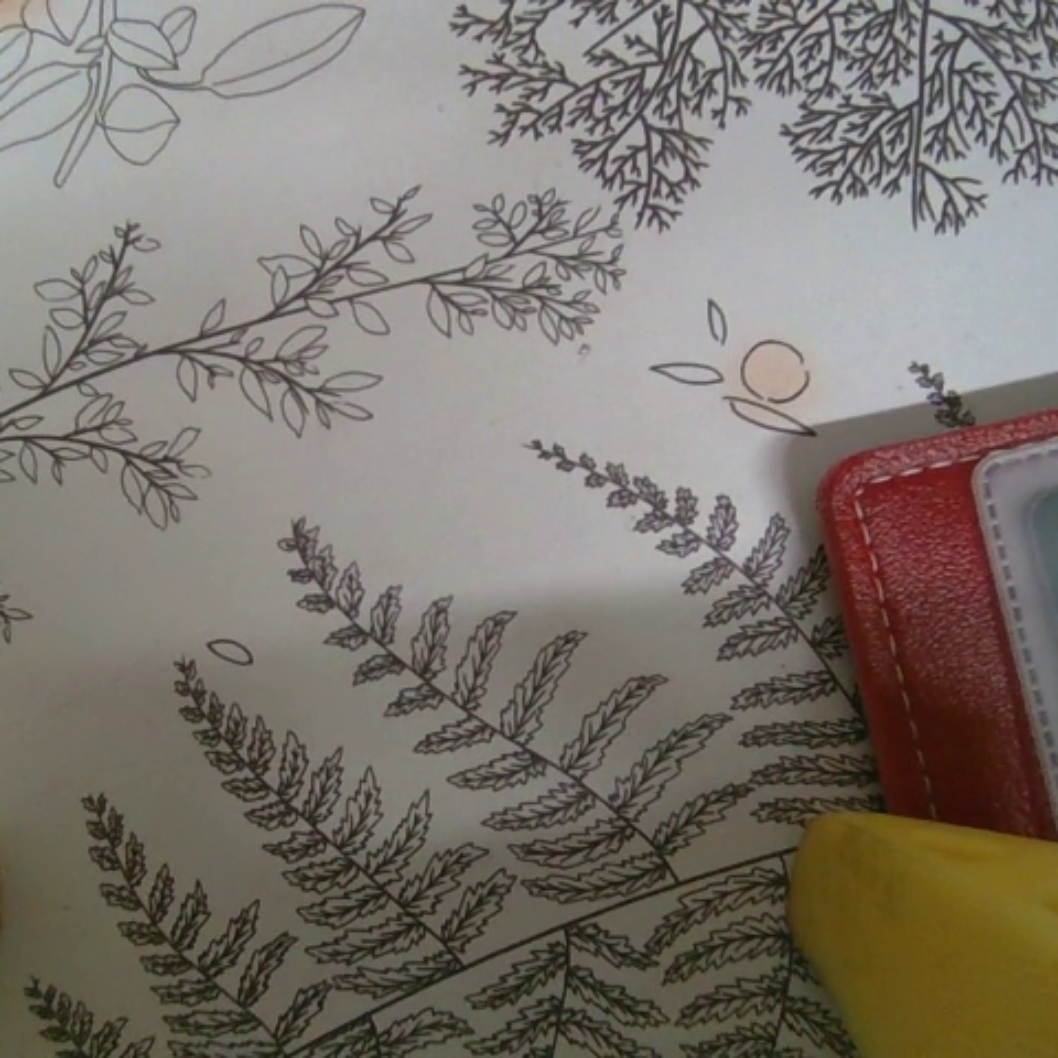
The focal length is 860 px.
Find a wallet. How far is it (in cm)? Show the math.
Position in the image: (909, 552)
Edge pixels: (921, 816), (963, 428)
Size in the image = sqrt((963 - 921)**2 + (816 - 428)**2) = 390 px
True size ~ 4.1 cm
Depth = focal length * true size / size in the image = 860 * 4.1 / 390 = 9.0 cm
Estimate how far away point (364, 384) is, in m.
0.097
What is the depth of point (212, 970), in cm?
9.3
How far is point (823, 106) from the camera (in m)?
0.098
